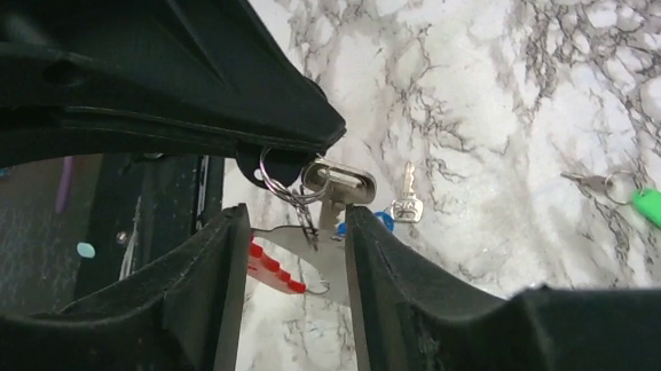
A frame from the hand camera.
Which direction, left or right, should a viewer glance to move from the green-tagged key seen at 652,205 over to the silver key seen at 406,211 in this picture?
left
If the image were flipped horizontally, which would be further left, the green-tagged key seen at 652,205 or the silver key seen at 406,211?
the green-tagged key
